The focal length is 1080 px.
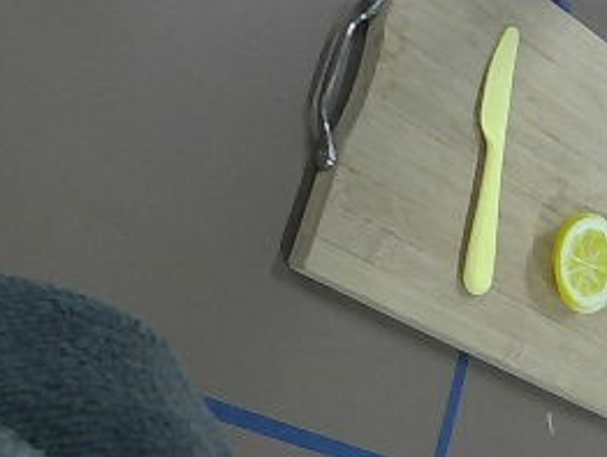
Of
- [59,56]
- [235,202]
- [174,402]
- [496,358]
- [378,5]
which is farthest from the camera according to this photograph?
[496,358]

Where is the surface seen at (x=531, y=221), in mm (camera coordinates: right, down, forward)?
(147, -6, 726)

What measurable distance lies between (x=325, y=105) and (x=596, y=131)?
0.758 ft

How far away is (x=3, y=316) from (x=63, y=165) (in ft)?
1.169

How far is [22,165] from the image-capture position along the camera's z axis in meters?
0.516

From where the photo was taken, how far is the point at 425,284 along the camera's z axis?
0.670 metres

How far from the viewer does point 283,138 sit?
0.616 m

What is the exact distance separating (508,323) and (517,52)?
174 millimetres

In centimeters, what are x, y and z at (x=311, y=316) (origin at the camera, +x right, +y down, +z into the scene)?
(0.4, 5.0, 63.7)

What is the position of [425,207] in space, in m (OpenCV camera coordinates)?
(0.072, -0.013, 0.665)

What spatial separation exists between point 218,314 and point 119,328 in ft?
1.333

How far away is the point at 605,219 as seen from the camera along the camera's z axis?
77.5 cm

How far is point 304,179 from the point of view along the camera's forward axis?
0.627m

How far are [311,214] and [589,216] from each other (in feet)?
0.709

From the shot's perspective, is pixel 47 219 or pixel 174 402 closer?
pixel 174 402

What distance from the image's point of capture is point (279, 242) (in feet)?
2.030

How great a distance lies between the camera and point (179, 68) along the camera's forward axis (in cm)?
56.9

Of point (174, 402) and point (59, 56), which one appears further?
point (59, 56)

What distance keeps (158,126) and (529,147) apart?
0.273m

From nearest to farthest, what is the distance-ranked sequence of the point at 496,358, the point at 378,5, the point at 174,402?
the point at 174,402 < the point at 378,5 < the point at 496,358

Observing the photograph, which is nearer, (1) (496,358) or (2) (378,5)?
(2) (378,5)

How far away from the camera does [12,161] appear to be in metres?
0.513

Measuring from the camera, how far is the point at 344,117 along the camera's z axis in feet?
2.073
